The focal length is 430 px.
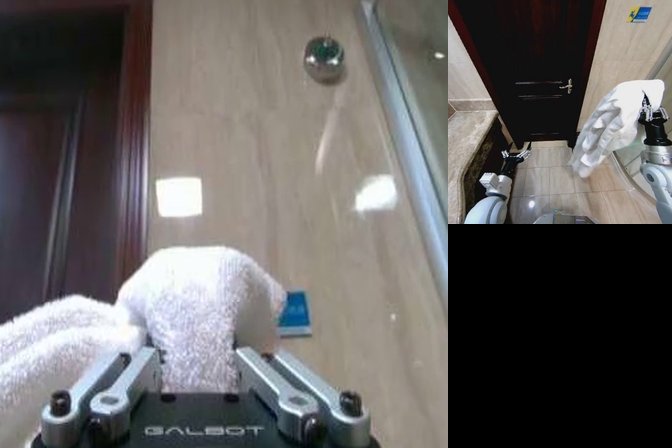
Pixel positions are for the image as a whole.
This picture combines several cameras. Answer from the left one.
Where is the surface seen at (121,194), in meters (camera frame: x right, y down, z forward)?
(-0.190, -0.041, 0.780)

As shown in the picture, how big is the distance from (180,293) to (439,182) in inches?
29.00

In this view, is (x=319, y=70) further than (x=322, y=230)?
Yes

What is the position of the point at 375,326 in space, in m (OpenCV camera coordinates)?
(0.237, 0.121, 0.719)

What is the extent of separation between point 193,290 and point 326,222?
24.99 inches

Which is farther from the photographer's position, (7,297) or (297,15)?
(297,15)

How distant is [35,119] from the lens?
3.265 ft

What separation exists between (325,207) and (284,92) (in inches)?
9.10

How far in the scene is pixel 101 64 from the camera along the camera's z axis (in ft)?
3.477

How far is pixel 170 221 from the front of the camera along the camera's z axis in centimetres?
77.9

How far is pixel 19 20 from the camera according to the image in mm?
981

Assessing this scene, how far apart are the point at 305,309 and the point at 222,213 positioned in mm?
192

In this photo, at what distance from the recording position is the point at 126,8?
1010 mm

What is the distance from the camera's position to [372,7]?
1011 millimetres

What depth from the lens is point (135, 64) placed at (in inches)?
36.70

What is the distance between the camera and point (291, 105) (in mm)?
921

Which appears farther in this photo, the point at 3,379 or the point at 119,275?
the point at 119,275
